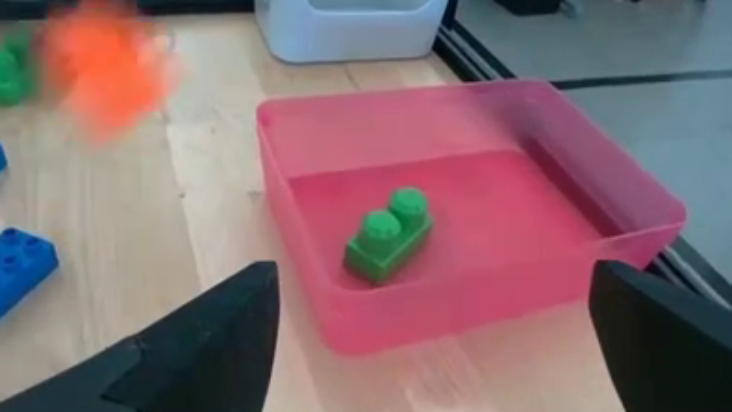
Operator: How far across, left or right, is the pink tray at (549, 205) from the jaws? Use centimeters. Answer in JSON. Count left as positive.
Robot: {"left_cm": -12.4}
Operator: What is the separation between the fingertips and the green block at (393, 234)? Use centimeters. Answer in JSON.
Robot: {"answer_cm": 26.2}
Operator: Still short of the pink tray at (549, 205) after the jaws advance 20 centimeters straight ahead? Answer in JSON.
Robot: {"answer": true}
